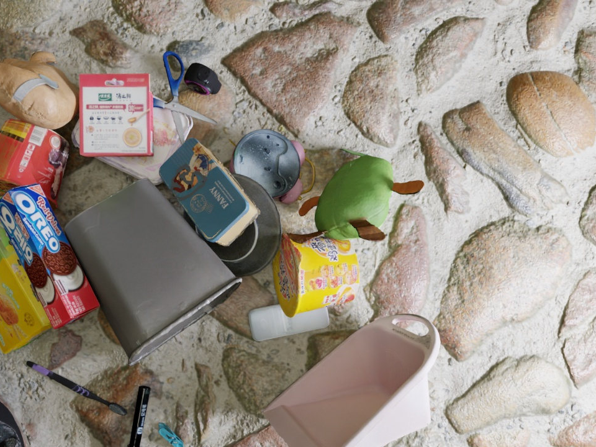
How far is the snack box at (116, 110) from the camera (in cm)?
90.8
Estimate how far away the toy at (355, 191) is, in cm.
92.0
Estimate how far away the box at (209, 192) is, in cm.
88.5
